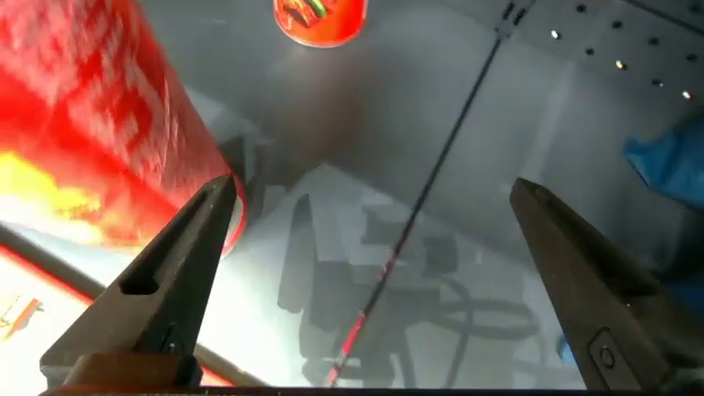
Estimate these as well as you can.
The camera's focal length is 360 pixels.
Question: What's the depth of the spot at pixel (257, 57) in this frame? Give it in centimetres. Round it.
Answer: 26

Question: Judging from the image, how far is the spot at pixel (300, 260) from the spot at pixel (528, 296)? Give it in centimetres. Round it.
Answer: 14

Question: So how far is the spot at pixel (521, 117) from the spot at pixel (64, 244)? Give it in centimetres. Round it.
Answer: 31

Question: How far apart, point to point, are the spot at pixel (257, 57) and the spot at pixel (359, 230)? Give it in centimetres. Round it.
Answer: 15

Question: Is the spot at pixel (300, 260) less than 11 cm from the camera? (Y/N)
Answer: N

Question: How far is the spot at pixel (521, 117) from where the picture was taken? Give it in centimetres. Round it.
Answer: 26

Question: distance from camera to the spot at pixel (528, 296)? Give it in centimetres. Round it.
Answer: 22

